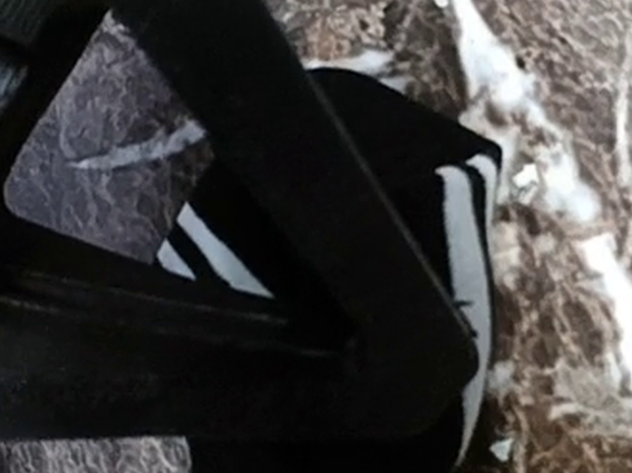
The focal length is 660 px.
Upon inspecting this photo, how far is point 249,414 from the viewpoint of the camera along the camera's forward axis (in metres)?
0.071

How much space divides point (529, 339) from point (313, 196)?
1.96 inches

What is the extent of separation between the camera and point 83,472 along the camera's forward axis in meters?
0.135

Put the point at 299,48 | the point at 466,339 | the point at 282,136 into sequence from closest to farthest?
the point at 282,136 < the point at 466,339 < the point at 299,48

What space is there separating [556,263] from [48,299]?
6.8 centimetres

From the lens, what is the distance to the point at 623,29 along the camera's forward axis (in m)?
0.085

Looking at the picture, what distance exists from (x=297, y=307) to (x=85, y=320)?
0.027 m

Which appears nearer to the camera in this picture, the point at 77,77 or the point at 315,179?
the point at 315,179

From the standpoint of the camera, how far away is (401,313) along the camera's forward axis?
7.2 cm

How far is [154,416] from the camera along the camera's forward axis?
66mm

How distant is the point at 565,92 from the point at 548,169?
0.038ft

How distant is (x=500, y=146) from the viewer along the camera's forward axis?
94 millimetres

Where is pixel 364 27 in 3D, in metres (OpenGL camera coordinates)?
(0.008, 0.034, -0.103)

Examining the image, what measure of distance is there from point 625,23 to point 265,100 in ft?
0.202

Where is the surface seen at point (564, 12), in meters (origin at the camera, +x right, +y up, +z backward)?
(0.037, 0.033, -0.089)

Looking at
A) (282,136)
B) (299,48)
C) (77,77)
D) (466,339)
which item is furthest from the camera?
(77,77)

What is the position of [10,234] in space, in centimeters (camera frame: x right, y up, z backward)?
(-3.7, 0.0, -7.5)

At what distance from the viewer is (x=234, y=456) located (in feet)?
0.361

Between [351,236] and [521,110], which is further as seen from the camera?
[521,110]

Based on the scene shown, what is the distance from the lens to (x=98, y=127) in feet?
0.421

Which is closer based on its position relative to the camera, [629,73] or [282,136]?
[282,136]

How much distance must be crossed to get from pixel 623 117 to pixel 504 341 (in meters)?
0.038

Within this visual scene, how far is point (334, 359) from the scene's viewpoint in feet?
0.245
